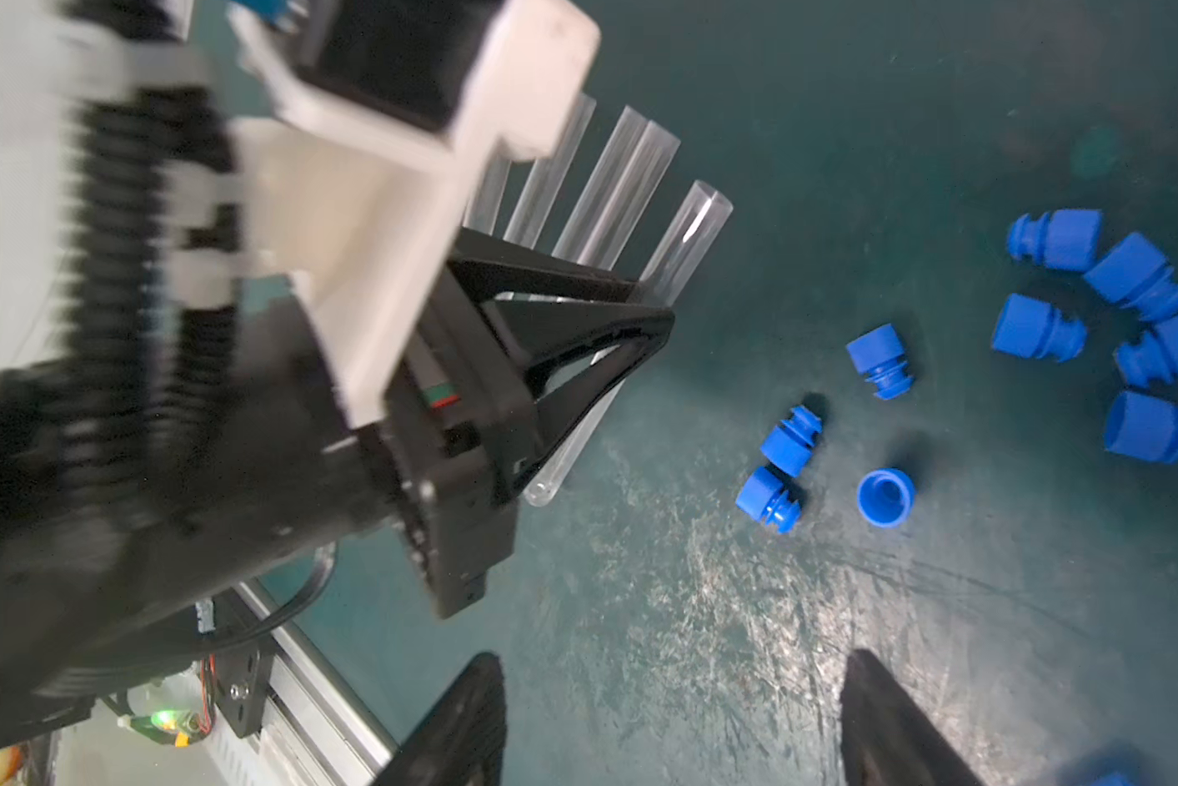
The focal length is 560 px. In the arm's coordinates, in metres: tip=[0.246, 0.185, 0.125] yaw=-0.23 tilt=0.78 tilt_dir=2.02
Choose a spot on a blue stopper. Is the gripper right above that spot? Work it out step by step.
Blue stopper: at (1152, 430)
Going straight down, the gripper lands at: (847, 561)
Offset right in the picture ~ 0.082 m
Offset up in the picture ~ 0.042 m
Picture right, in the arm's axes = (cos(yaw), sin(yaw)) = (cos(-0.23), sin(-0.23)) = (0.974, -0.228)
Picture up, in the arm's axes = (-sin(yaw), cos(yaw)) = (0.228, 0.974)
Move = offset right * picture right + offset up * picture up = 0.082 * (0.974, -0.228) + 0.042 * (0.228, 0.974) = (0.089, 0.022) m
New position = tip + move = (0.246, 0.185) + (0.089, 0.022) = (0.335, 0.207) m
Distance to move = sqrt(0.089**2 + 0.022**2) = 0.092 m
Lined up (within 0.02 m)? 0.092 >= 0.02, so no
